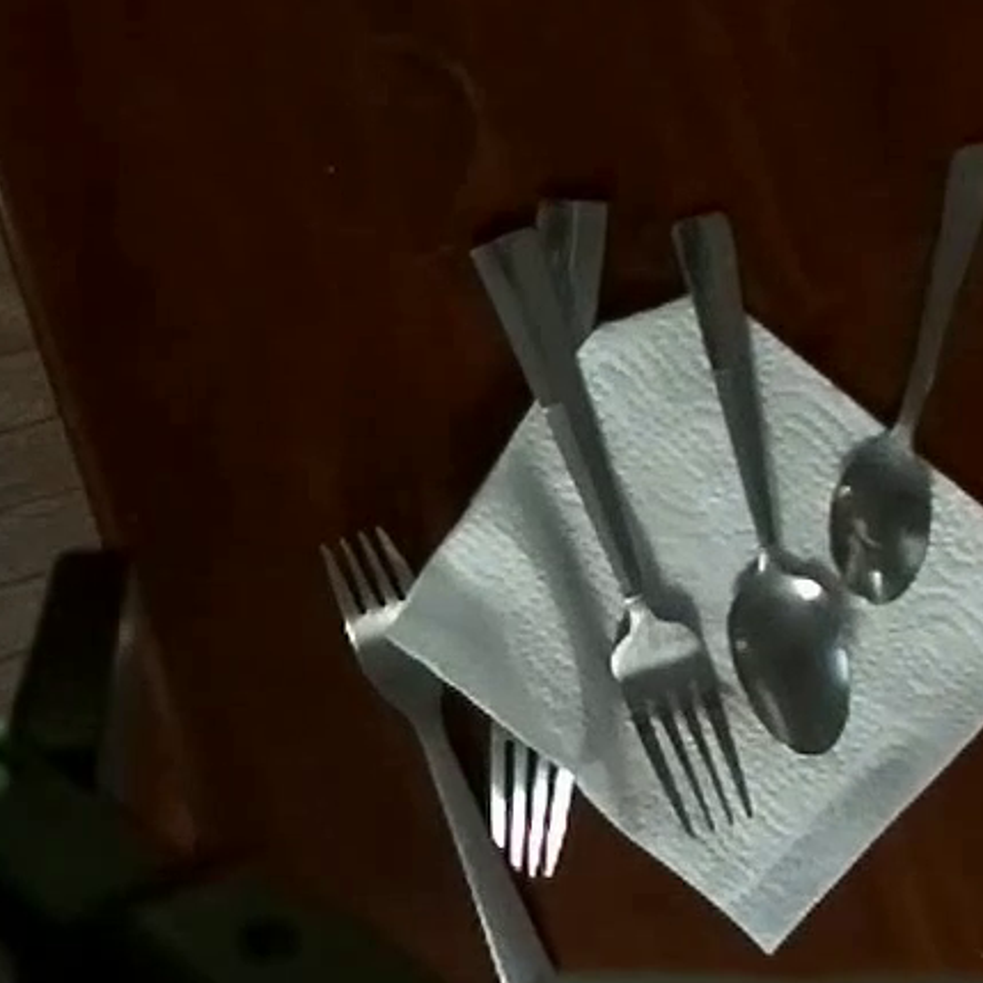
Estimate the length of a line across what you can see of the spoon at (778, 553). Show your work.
Actual span: about 12.9 cm
Opposite edges: (746, 312), (805, 753)
Span in the image = sqrt((805 - 746)^2 + (753 - 312)^2) = 445 px
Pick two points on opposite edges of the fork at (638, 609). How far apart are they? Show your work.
Actual span: about 18.6 cm
Opposite edges: (491, 240), (719, 813)
Span in the image = sqrt((719 - 491)^2 + (813 - 240)^2) = 617 px
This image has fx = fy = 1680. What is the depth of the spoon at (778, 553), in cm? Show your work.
Distance = focal length * actual span / span in the image = 1680 * 12.9 / 445 = 48.7 cm
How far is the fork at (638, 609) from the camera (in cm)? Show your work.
Distance = focal length * actual span / span in the image = 1680 * 18.6 / 617 = 50.6 cm
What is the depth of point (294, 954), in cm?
9.0
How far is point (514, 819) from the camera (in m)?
0.514
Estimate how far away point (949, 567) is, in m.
0.492
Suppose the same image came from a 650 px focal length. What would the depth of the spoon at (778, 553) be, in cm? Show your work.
Distance = focal length * actual span / span in the image = 650 * 12.9 / 445 = 18.8 cm
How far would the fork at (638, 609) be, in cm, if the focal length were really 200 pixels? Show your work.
Distance = focal length * actual span / span in the image = 200 * 18.6 / 617 = 6.0 cm
